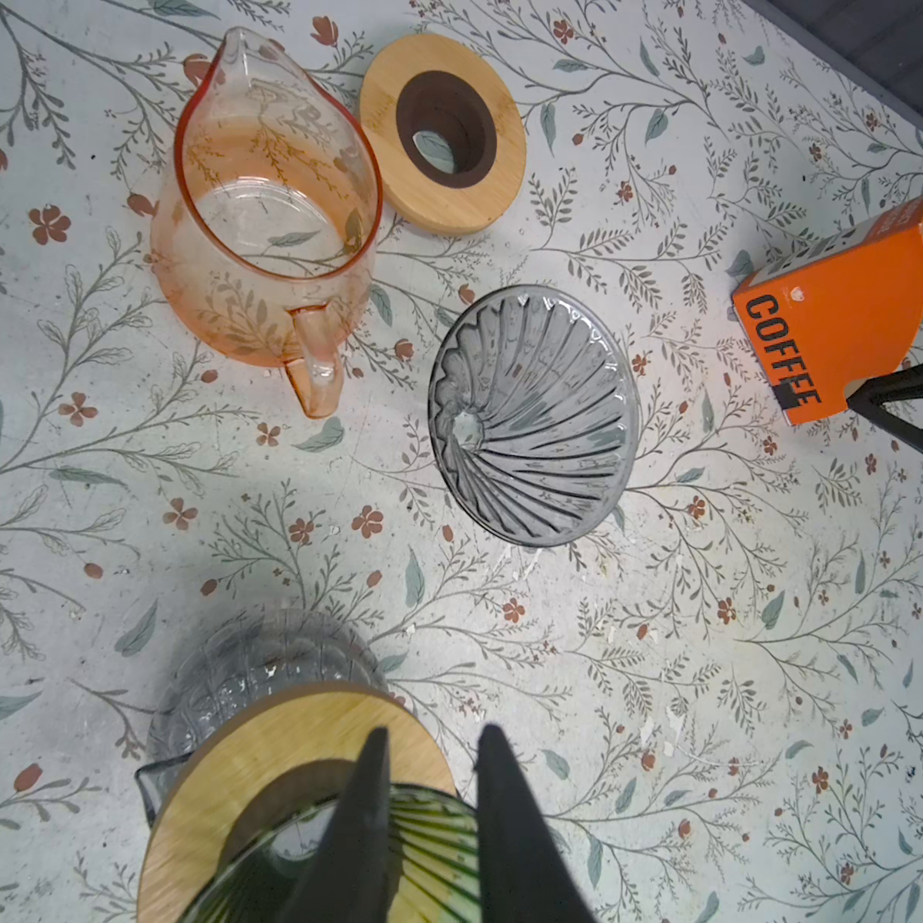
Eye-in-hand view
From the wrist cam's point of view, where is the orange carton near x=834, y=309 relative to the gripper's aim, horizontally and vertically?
To line the gripper up with the orange carton near x=834, y=309, it should move 27.4 cm right and 1.7 cm up.

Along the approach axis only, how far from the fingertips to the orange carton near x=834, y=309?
Depth-wise, along the approach, the orange carton near x=834, y=309 lies in front of the fingers by 29.0 cm.

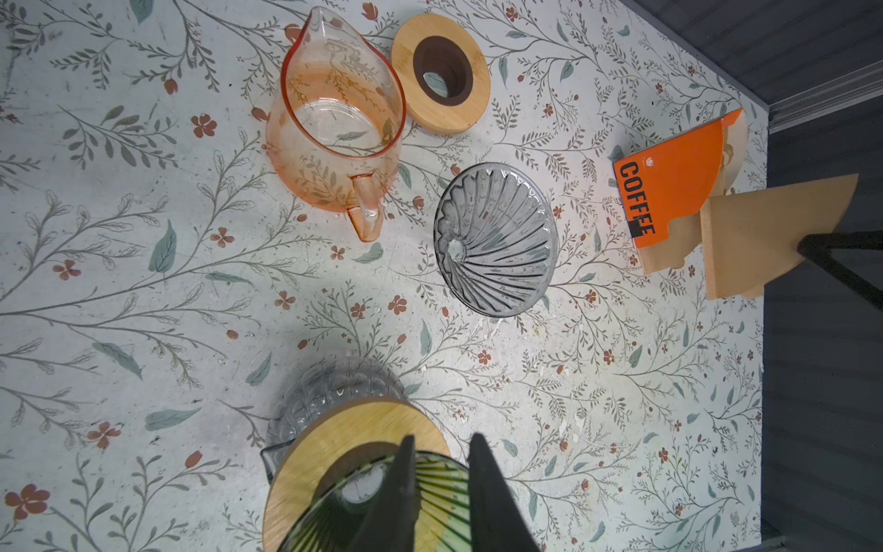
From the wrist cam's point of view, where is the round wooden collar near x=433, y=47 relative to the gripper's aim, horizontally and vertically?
To line the gripper up with the round wooden collar near x=433, y=47, it should move 0.3 cm left and 13.6 cm up.

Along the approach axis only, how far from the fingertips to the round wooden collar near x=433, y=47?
Depth-wise, along the approach, the round wooden collar near x=433, y=47 lies in front of the fingers by 28.1 cm.

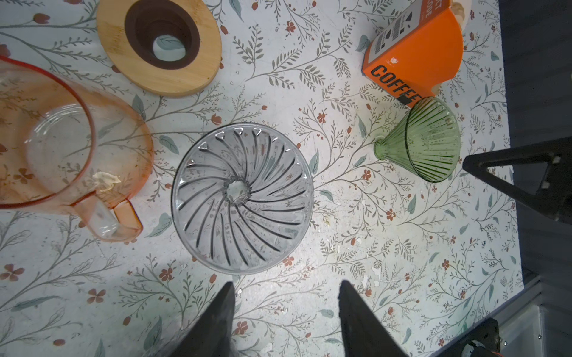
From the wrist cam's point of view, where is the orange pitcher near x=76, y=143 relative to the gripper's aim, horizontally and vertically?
To line the gripper up with the orange pitcher near x=76, y=143, it should move 18.9 cm left and 3.3 cm up.

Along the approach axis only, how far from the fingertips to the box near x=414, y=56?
Depth-wise, along the approach, the box near x=414, y=56 lies in front of the fingers by 22.2 cm.

